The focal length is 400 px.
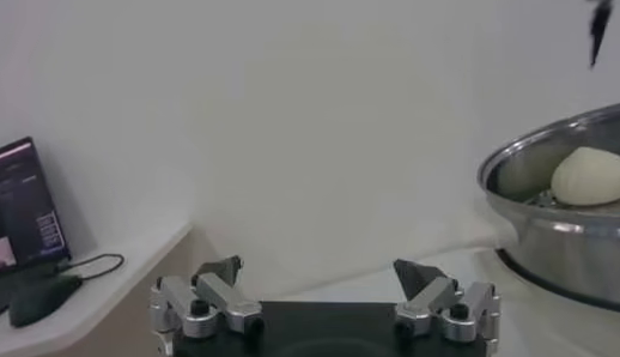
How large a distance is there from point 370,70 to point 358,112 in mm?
74

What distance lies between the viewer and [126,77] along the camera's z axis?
748mm

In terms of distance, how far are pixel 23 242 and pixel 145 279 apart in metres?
0.265

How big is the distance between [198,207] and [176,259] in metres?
0.123

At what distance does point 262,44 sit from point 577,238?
573 millimetres

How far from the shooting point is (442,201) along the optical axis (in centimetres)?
70.6

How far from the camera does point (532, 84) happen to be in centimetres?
64.4

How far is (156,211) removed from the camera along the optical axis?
2.601 feet

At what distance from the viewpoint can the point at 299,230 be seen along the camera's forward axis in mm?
756

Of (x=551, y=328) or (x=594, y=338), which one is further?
(x=551, y=328)

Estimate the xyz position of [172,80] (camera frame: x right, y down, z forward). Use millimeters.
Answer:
(-259, -184, 736)

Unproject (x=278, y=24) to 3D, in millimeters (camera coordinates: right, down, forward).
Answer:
(-56, -270, 688)

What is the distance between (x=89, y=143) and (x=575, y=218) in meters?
0.817

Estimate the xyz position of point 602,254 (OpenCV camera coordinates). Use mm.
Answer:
(199, 52, 271)

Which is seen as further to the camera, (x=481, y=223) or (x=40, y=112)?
(x=40, y=112)

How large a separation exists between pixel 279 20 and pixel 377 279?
492mm

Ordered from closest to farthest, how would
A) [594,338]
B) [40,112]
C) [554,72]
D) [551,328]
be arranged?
[594,338], [551,328], [554,72], [40,112]

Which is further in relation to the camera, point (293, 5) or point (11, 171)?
point (11, 171)

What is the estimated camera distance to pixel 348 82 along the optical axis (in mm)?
689

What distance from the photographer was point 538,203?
460 mm

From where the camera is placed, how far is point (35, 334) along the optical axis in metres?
0.473

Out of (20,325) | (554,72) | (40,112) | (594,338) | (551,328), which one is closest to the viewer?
(594,338)

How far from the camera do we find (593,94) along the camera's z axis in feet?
2.075
